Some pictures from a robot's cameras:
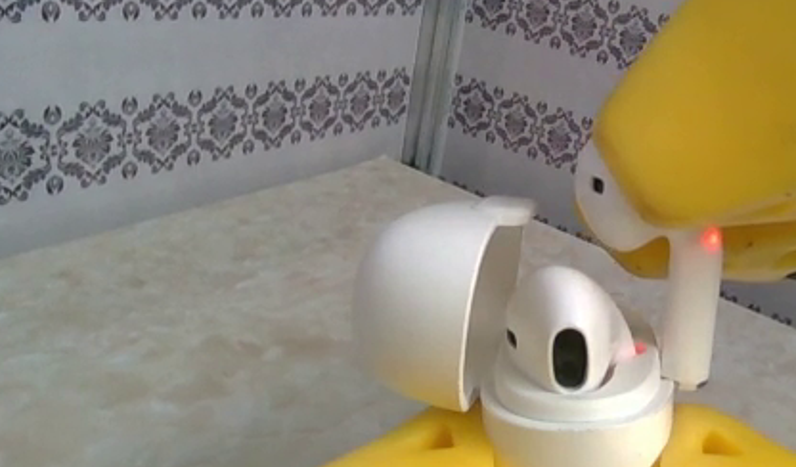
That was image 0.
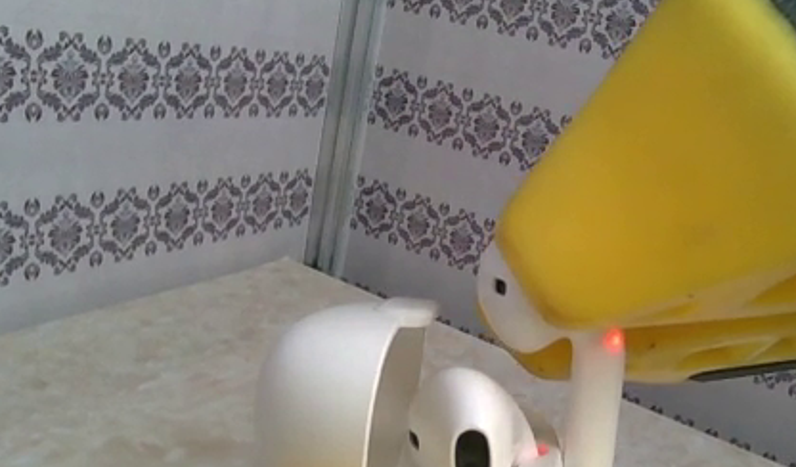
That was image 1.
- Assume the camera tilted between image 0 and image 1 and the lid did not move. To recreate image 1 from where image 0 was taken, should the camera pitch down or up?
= up
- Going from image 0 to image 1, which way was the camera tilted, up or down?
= up
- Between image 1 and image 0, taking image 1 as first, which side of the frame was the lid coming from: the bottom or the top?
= the bottom
